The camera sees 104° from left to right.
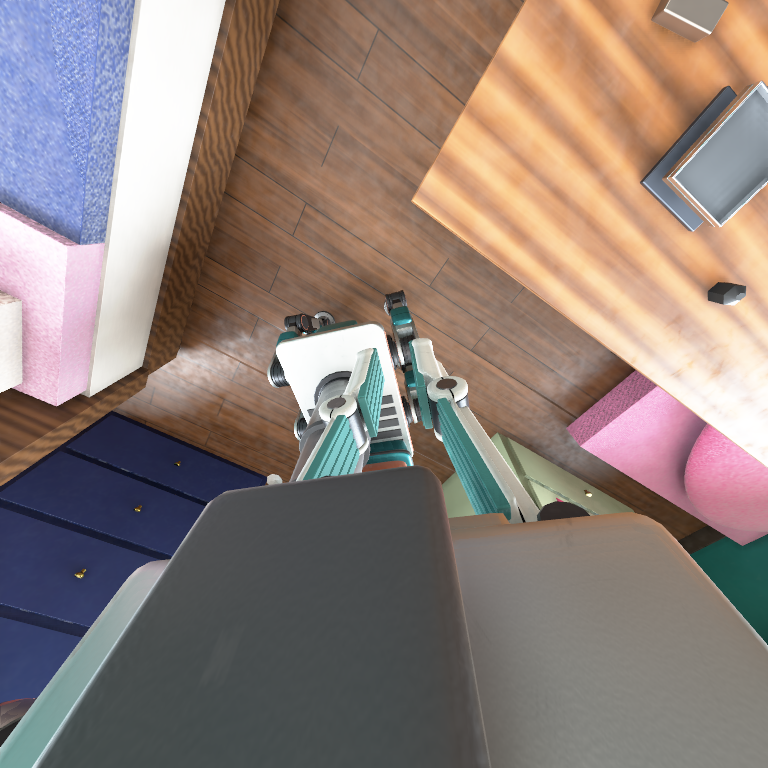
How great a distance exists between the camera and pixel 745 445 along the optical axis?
0.60m

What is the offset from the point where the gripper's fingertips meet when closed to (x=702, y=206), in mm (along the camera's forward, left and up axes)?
(194, -387, 214)

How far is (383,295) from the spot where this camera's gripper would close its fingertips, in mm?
1156

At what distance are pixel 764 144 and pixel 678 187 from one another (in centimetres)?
9.0

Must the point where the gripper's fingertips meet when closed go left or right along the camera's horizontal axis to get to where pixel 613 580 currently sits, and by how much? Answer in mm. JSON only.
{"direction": "right", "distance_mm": 23}

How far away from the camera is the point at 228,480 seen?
166.9 cm

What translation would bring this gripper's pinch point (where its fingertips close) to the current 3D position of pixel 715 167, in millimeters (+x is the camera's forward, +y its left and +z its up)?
(182, -389, 253)

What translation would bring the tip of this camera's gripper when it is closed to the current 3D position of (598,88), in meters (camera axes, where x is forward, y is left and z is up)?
(0.179, -0.247, 0.345)

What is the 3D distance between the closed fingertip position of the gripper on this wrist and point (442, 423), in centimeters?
6.2

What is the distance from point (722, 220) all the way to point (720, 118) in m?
0.11

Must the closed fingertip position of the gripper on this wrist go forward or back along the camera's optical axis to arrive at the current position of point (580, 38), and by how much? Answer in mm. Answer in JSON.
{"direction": "forward", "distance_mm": 160}

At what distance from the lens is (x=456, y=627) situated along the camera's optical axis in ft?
0.07

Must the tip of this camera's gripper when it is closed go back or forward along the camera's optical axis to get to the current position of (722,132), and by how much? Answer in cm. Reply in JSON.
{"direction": "forward", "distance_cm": 16.6}

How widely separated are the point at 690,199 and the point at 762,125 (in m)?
0.09

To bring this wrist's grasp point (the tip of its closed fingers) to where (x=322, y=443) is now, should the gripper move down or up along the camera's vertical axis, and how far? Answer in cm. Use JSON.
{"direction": "down", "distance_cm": 2.8}

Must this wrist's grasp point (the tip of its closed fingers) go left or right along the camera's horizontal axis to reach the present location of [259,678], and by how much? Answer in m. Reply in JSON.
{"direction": "left", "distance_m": 0.016}

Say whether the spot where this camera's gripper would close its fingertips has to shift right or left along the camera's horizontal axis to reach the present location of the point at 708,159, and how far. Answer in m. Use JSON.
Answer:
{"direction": "right", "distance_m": 0.377}

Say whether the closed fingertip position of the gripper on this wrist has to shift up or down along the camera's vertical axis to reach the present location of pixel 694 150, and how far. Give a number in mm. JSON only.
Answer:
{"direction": "up", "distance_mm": 265}

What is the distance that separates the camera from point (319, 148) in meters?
1.03

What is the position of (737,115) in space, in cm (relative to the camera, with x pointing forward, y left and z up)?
(33.1, -39.5, 30.0)
